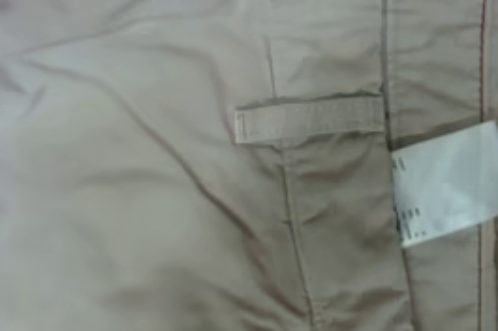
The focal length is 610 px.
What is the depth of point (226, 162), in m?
0.244
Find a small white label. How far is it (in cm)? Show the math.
Position in the image: (455, 185)
Endpoints: (435, 137), (463, 229)
Span in the image = √((463 − 435)² + (229 − 137)²) = 96 px
Physical span ≈ 3.7 cm
Depth = focal length × physical span / span in the image = 610 × 3.7 / 96 = 23.5 cm
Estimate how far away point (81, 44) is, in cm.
23.9
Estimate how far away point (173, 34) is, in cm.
23.2
